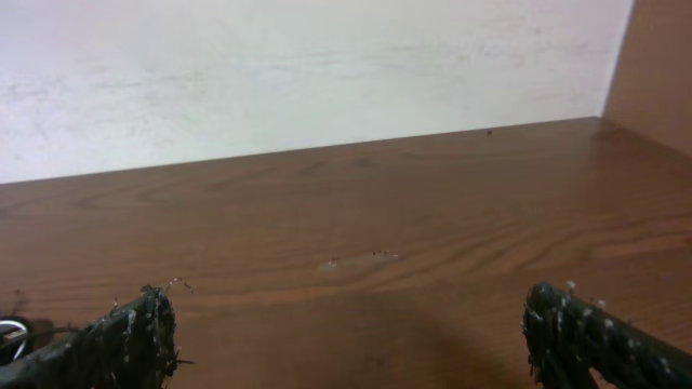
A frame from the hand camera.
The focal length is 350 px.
How far from the camera would you say the spot at pixel (156, 89) is?
52.8 cm
what's the gap in depth from the spot at pixel (168, 263) to the spot at pixel (414, 173)
11.8 cm
The spot at pixel (414, 173) and the spot at pixel (156, 89): distance?
40.7 cm
If you measured straight from the spot at pixel (323, 54) to the spot at pixel (168, 263) with a ruler, what would you get?
36.2 cm
i need the depth for the spot at pixel (323, 54)
53.1 cm
Am I right that the spot at pixel (230, 310) is closer to the camera than the spot at pixel (426, 139), or not?
yes
What depth does the camera see the spot at pixel (533, 47) at?
56.2 cm
